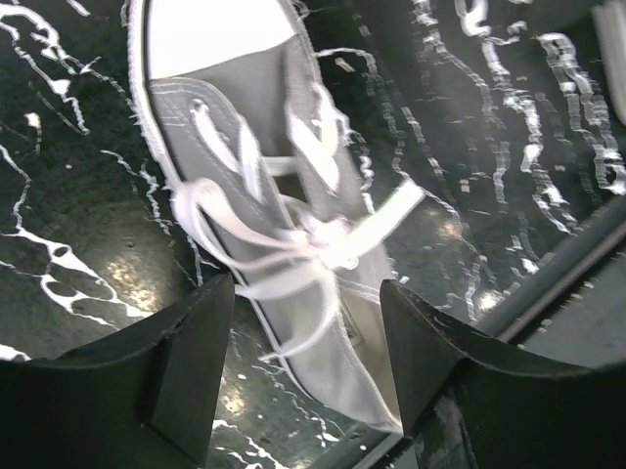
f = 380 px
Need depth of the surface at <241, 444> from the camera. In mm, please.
235

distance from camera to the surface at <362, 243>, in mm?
162

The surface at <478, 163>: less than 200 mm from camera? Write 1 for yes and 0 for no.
0

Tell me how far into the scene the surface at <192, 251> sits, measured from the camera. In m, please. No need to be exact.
0.21

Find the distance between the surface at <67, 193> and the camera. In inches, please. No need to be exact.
8

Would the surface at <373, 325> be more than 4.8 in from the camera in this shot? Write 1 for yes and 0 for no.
1

